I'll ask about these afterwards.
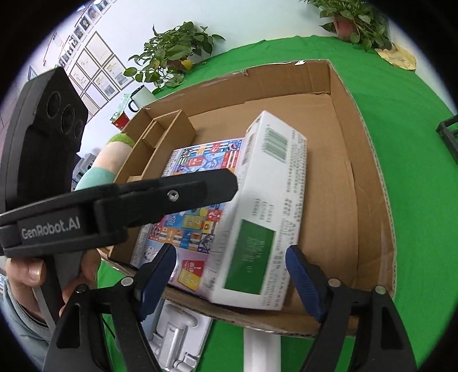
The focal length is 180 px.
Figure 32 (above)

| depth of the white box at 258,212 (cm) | 13 |
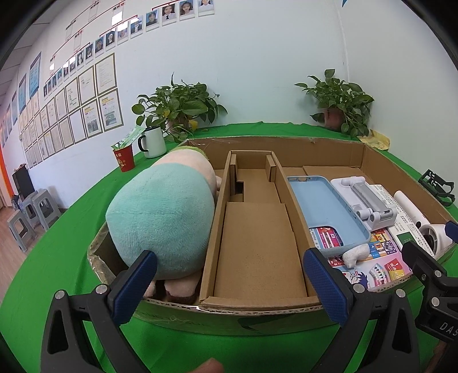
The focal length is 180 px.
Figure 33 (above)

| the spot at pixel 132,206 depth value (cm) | 10 |
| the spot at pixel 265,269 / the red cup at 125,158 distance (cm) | 49 |
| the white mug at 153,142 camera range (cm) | 51 |
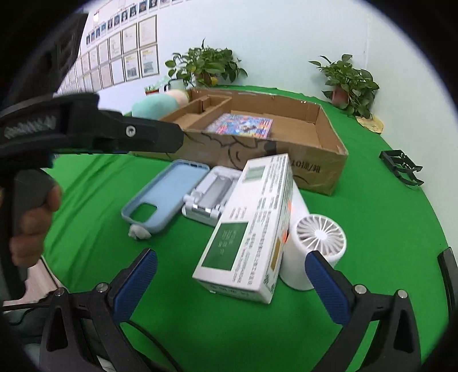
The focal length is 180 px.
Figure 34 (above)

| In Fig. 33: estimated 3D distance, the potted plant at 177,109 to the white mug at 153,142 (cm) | 24 |
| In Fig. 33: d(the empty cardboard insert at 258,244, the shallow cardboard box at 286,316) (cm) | 7 |
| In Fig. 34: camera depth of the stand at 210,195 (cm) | 20 |
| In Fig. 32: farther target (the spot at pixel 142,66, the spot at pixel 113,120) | spot at pixel 142,66 |
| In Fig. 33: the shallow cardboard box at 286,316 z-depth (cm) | 8 |
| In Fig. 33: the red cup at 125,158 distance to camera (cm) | 44 |
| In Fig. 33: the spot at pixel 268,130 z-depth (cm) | 74 |
